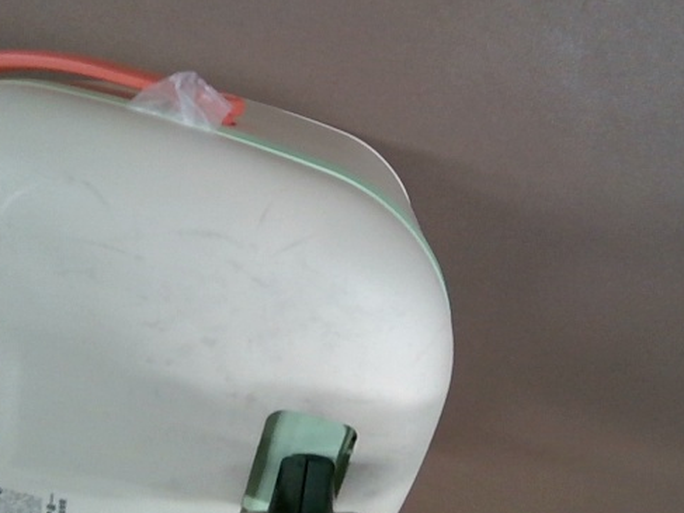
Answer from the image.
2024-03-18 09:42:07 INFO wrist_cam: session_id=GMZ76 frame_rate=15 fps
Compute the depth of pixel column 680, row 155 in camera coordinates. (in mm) ~293 mm.
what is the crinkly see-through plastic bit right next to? the end of the orange tube-like piece
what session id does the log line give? the session id is GMZ76.
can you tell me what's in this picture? it's a close view of a scuffed white plastic object with a rounded corner and pale green trim, with an orange tube-like piece along its top edge and a plain brownish background.
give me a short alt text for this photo rounded white plastic casing with mint green details against a brown background.
